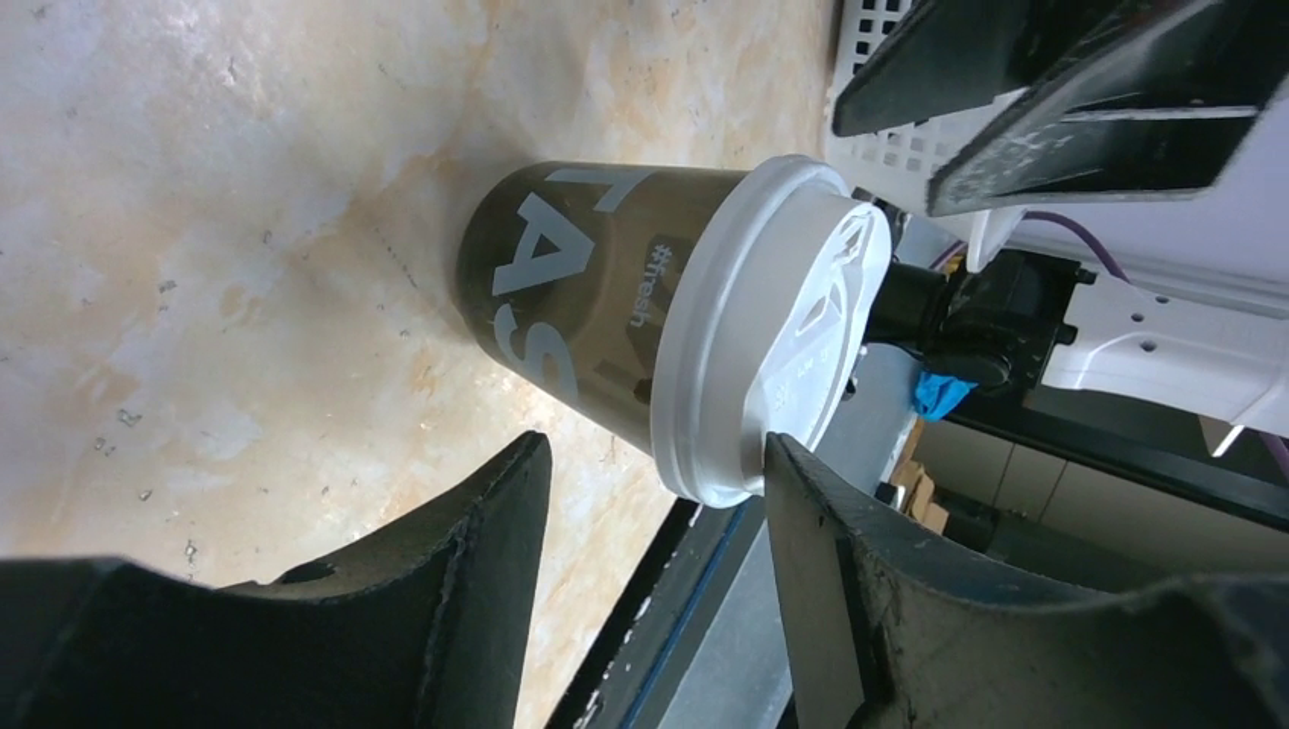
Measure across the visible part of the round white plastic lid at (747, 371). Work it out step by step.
Physical size ≈ 8.4 cm
Endpoints: (696, 500), (829, 167)
Apparent size = √((829 − 696)² + (500 − 167)²) = 359 px
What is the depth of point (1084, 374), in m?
0.41
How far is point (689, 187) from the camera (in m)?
0.16
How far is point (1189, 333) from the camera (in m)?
0.39
